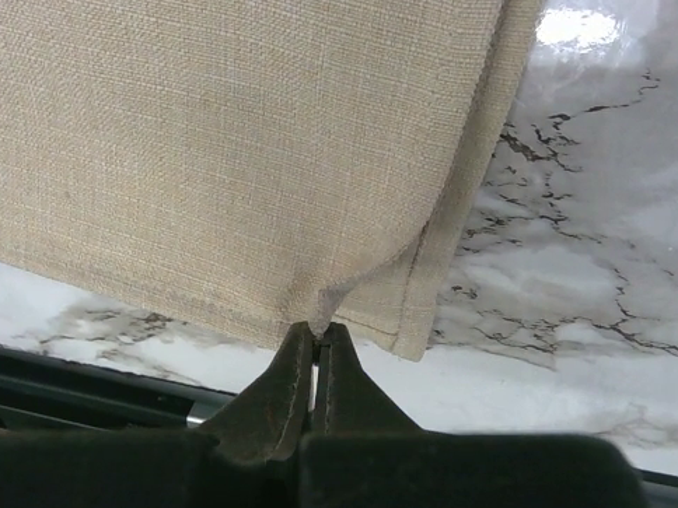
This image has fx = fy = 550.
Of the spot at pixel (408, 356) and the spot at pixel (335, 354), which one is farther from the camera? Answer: the spot at pixel (408, 356)
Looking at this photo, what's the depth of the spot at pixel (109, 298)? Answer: roughly 0.211 meters
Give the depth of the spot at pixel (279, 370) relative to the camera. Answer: roughly 0.108 meters
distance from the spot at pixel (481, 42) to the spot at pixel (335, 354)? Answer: roughly 0.076 meters
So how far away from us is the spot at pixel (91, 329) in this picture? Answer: roughly 0.226 meters
